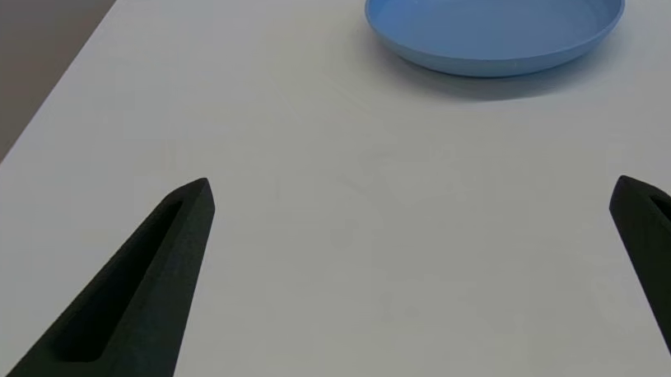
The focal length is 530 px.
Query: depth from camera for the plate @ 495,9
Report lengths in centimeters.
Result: 45.1 cm
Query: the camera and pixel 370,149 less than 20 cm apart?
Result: nope
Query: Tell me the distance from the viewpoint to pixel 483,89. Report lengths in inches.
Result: 14.8 in
